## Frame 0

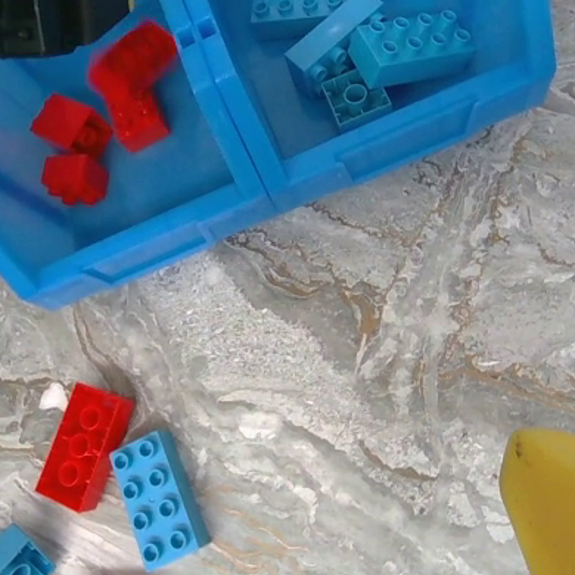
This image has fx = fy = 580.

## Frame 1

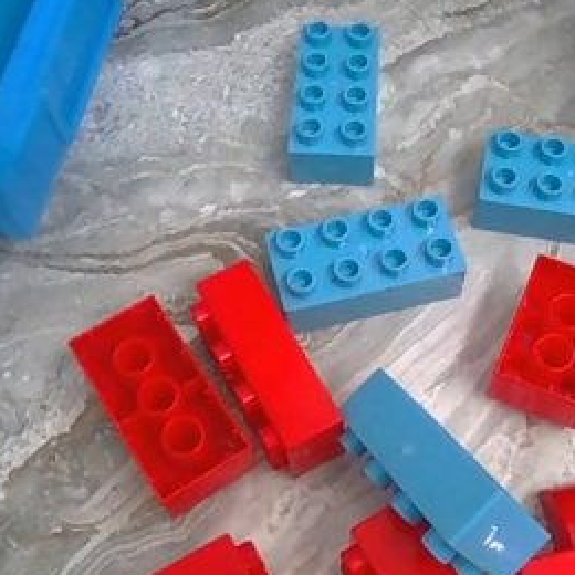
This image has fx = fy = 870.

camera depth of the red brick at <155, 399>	27.4 cm
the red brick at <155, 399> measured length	6.6 cm
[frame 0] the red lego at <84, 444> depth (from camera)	33.1 cm
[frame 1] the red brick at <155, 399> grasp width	3.2 cm
